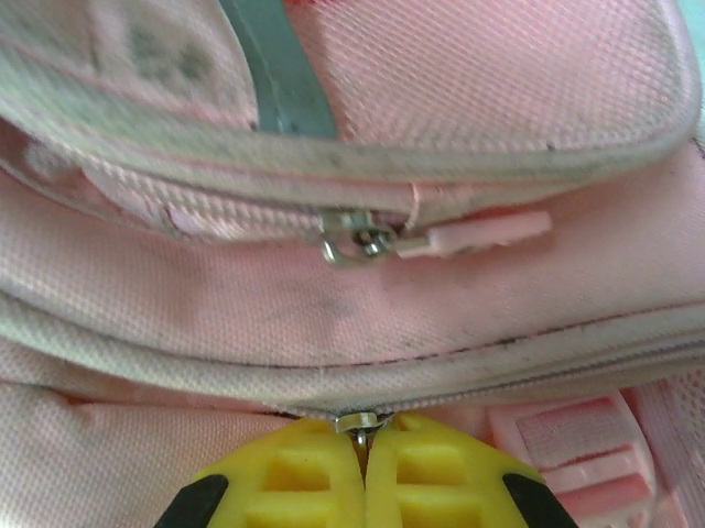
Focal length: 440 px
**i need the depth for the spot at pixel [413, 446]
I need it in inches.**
2.8

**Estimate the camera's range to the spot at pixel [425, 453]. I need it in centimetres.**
7.1

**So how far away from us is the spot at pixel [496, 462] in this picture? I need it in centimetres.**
6.5

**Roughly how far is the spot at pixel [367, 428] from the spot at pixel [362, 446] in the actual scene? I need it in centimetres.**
0.3

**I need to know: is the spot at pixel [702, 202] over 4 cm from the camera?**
yep

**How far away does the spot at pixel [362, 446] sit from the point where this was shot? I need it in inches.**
2.9

